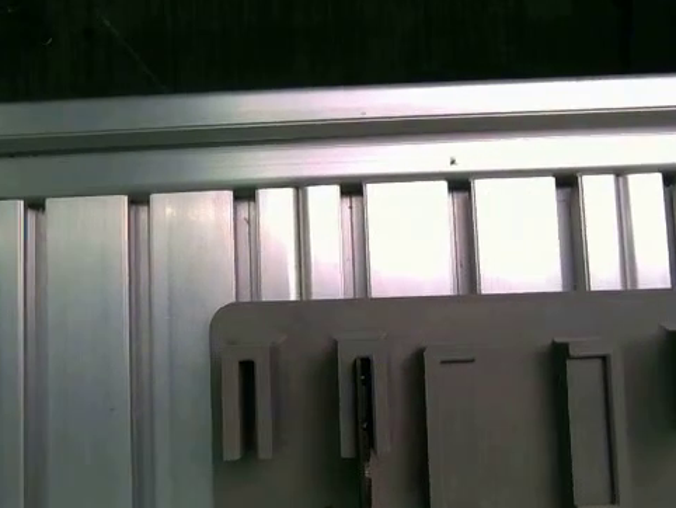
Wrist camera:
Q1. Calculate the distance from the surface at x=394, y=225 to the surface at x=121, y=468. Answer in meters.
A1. 0.130

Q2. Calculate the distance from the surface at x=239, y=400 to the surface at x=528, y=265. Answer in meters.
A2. 0.112

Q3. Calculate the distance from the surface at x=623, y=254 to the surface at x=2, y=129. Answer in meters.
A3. 0.229

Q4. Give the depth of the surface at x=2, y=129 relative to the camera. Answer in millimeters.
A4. 197

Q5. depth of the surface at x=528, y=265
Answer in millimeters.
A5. 202

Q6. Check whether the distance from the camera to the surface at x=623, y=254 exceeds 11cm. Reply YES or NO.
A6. YES

